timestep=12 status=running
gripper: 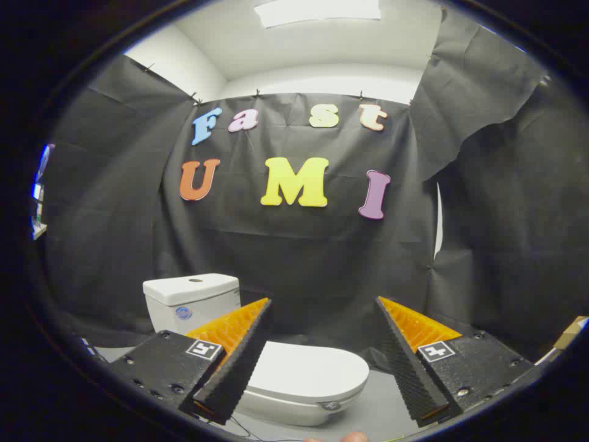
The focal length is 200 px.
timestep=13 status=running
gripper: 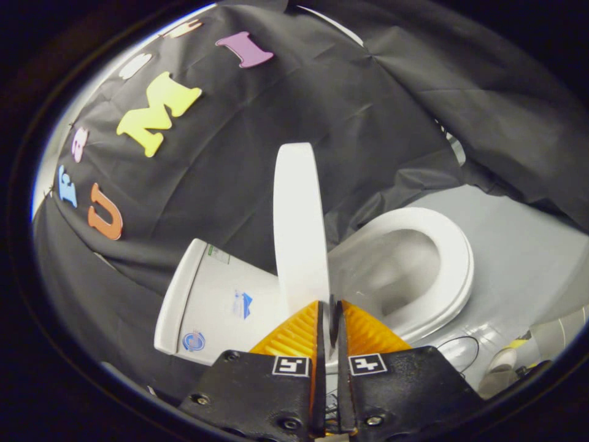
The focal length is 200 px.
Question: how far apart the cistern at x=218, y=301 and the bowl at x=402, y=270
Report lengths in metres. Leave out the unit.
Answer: 0.487

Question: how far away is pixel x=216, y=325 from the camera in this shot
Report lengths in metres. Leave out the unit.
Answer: 0.337

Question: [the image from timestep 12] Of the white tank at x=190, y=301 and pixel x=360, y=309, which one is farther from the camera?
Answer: pixel x=360, y=309

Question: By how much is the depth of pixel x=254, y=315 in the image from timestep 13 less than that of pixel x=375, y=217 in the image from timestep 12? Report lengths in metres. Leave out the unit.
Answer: 0.670

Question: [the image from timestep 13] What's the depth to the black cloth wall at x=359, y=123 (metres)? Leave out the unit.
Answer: 0.847

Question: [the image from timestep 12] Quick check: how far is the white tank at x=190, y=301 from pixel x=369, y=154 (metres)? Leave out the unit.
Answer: 1.267

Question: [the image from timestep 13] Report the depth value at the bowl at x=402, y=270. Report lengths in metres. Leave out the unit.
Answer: 0.475

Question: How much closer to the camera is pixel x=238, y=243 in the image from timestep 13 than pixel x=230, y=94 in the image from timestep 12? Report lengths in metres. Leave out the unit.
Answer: 0.297

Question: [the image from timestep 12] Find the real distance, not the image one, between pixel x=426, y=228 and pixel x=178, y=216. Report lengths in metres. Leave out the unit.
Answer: 1.616

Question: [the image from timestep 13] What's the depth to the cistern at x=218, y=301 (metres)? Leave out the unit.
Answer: 0.395

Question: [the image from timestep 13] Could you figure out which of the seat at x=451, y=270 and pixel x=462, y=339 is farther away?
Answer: pixel x=462, y=339

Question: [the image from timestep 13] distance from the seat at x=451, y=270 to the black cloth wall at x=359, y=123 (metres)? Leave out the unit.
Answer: 0.901

